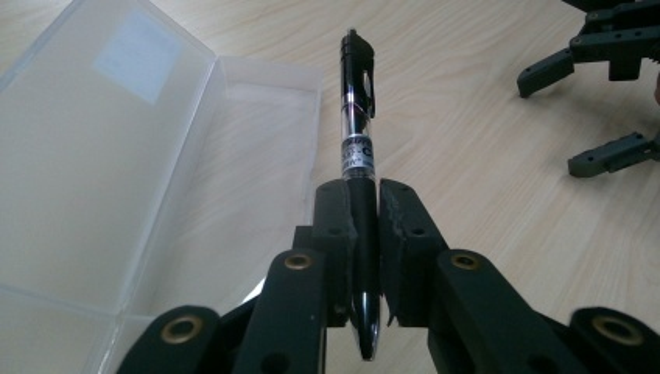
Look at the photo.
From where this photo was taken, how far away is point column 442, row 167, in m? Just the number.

0.223

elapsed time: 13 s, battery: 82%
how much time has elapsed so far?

13 s

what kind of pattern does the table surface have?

light wood grain

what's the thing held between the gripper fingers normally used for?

it's a pen, so it's normally used for writing.

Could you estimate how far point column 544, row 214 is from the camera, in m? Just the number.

0.213

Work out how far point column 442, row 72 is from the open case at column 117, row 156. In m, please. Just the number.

0.243

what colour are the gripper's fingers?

the gripper's fingers are black.

